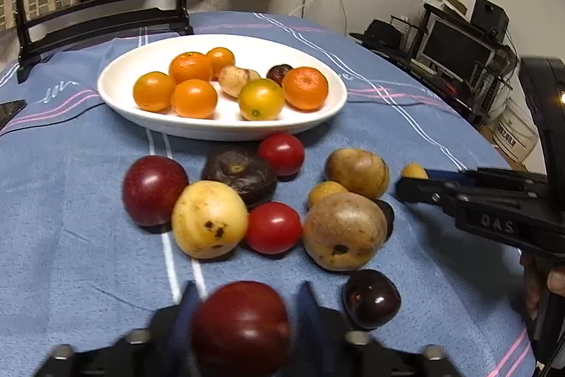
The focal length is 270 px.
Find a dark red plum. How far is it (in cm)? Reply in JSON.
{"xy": [241, 338], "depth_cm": 8.6}
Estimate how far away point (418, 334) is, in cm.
11.7
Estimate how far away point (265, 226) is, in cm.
13.0
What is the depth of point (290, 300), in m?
0.128
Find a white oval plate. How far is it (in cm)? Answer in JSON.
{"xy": [118, 93], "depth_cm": 21.7}
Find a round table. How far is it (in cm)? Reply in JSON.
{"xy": [32, 248], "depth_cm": 12.4}
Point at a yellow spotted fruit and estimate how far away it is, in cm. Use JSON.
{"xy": [210, 220], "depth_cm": 11.6}
